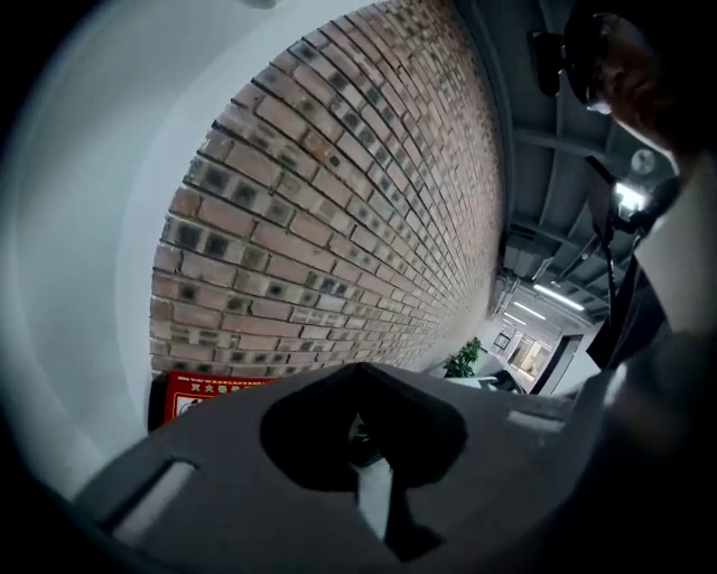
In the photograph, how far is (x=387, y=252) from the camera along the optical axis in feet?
2.104

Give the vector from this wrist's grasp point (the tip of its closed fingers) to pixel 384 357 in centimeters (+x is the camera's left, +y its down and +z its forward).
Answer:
(-17.3, 44.6, 96.1)

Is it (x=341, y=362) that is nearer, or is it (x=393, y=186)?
(x=393, y=186)

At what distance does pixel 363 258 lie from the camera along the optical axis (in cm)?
57.4

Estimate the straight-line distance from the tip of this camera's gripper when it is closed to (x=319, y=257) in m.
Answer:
0.396

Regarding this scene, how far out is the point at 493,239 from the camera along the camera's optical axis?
1.950 metres

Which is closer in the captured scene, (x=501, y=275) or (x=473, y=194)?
(x=473, y=194)

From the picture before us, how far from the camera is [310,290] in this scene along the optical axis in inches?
19.49

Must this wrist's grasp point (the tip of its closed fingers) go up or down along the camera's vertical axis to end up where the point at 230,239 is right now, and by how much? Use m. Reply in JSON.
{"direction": "up", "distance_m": 0.146}

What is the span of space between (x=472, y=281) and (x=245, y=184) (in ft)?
7.656

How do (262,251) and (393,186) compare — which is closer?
(262,251)

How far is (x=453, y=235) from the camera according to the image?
97.5 centimetres

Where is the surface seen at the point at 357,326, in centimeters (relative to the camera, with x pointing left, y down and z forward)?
(0.0, 19.4, 72.7)

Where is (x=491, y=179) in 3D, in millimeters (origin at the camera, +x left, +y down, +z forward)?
(-1177, -909, 1122)

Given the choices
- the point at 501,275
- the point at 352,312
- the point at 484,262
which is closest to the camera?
the point at 352,312

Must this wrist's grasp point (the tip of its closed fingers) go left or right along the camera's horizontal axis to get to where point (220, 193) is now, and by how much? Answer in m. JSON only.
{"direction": "left", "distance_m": 0.281}

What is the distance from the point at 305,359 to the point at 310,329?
0.150 meters

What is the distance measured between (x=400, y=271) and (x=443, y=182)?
484mm

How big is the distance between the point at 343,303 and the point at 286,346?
0.817 ft

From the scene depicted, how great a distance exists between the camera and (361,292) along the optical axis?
0.640 m

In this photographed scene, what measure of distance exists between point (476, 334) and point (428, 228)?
7.107 meters

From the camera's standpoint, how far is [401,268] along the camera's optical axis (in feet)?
2.461

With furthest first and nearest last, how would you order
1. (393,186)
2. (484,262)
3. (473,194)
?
(484,262) > (473,194) > (393,186)

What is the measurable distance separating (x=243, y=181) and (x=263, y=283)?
0.240 m

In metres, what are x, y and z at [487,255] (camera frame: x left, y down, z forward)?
(-1.823, -0.390, 2.013)

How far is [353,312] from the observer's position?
2.173 feet

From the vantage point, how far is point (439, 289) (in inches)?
47.06
